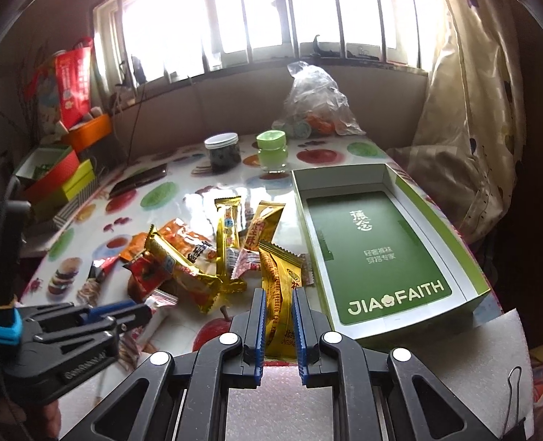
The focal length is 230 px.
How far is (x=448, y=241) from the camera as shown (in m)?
0.176

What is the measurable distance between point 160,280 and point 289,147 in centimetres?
40.5

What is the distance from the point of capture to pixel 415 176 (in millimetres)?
540

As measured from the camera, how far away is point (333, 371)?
0.060 metres

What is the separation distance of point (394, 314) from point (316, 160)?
32.9cm

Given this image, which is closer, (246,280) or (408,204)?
(246,280)

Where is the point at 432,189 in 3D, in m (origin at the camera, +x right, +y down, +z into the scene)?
(0.441, -0.095, 0.501)

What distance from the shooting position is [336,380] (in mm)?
60

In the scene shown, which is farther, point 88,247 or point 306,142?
point 306,142

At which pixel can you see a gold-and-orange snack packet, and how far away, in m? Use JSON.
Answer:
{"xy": [279, 275], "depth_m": 0.128}

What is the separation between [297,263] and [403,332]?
0.092 meters

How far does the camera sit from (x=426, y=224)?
21.6cm

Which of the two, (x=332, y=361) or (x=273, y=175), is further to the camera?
(x=273, y=175)

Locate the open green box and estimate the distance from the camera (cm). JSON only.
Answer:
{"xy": [387, 255], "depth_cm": 20.9}

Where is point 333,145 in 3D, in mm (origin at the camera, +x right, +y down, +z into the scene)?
(141, -175, 486)

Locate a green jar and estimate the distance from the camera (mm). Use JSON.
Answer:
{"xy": [272, 149], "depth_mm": 383}

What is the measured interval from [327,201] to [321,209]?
19 millimetres

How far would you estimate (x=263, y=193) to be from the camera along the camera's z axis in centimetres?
34.4

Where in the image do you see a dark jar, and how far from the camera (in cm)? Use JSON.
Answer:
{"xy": [222, 154], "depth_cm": 43.3}

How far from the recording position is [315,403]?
112mm

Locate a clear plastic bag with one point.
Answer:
(313, 100)

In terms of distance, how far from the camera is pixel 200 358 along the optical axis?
61 millimetres

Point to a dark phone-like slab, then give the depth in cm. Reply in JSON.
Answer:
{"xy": [138, 180], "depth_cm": 46.5}
